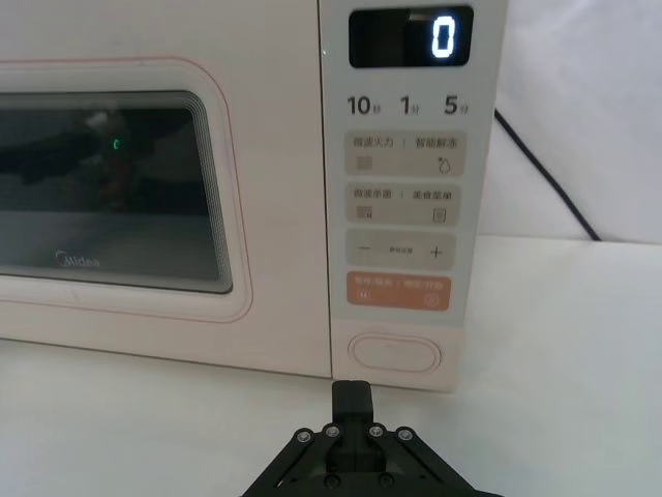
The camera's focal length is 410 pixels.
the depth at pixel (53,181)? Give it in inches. In camera coordinates, pixel (53,181) has a depth of 10.1 in.
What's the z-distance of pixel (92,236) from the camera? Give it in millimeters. The z-distance from the camera to pixel (92,236) is 270 mm.
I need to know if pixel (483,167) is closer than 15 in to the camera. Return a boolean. True
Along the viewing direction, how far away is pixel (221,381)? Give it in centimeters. From the viewpoint of this photo, pixel (221,381) is 30.2 cm away.
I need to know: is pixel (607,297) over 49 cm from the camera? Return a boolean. False
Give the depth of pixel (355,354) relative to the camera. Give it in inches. The camera sees pixel (355,354) at a depth of 10.4 in.
